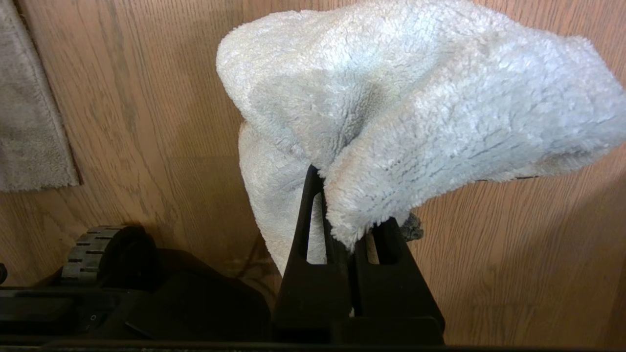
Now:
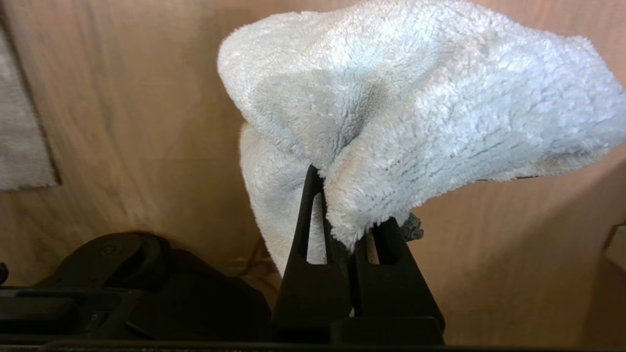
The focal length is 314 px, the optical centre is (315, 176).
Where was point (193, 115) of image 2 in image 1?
[216, 111]
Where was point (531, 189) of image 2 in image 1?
[559, 181]
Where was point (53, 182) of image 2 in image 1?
[74, 181]
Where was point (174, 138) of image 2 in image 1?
[196, 135]
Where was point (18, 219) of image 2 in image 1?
[40, 219]
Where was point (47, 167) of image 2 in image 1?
[68, 167]
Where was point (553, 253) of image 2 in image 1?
[581, 245]
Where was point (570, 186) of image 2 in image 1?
[600, 177]
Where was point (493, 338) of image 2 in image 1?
[517, 333]
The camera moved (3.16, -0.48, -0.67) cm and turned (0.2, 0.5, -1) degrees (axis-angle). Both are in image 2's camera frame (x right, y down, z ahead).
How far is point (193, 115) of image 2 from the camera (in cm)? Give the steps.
In image 1: (216, 111)
Lens distortion: small
With the camera's turn undone = (216, 111) rotated by (-0.2, -0.5, 1) degrees = (214, 110)
Shift in x = 214 − 193 = 21 px
Pixels from centre = 214 − 315 = -101 px
Depth = (focal length × move right − pixels from centre × move ahead) ÷ shift = (314 × 3.16 − (-101) × (-0.67)) ÷ 21 = (992.24 − 67.67) ÷ 21 = 924.57 ÷ 21 = 44.0 cm
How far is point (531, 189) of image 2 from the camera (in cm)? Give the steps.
In image 1: (559, 181)
Lens distortion: small
With the camera's turn undone = (559, 181) rotated by (-0.2, -0.5, 1) degrees = (555, 186)
Shift in x = 555 − 531 = 24 px
Pixels from centre = 555 − 315 = 240 px
Depth = (focal length × move right − pixels from centre × move ahead) ÷ shift = (314 × 3.16 − 240 × (-0.67)) ÷ 24 = (992.24 − (-160.8)) ÷ 24 = 1153.04 ÷ 24 = 48.0 cm
